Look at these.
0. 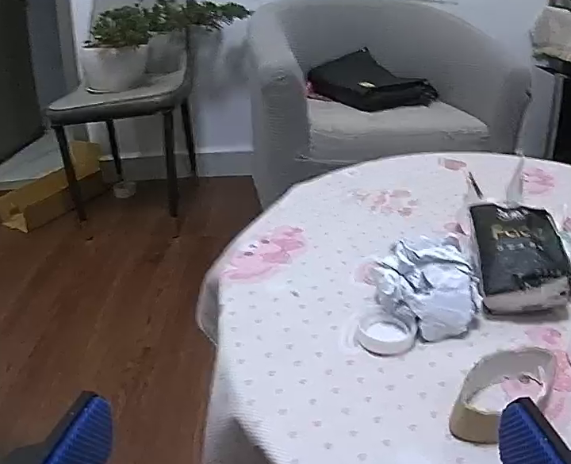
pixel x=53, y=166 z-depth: 214 cm
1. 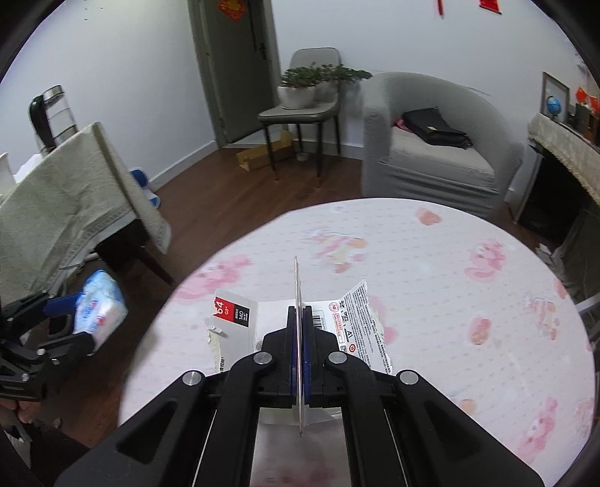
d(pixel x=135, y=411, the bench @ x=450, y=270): 31 cm
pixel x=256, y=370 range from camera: 7 cm
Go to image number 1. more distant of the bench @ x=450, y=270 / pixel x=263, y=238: pixel x=263, y=238
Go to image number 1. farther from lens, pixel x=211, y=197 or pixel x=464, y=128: pixel x=211, y=197
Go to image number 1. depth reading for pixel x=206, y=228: 115 cm
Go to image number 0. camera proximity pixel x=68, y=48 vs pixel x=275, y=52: pixel x=275, y=52
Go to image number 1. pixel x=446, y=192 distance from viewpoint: 78 cm
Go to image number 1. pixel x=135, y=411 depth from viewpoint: 12 cm
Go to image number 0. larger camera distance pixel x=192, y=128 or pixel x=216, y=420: pixel x=192, y=128
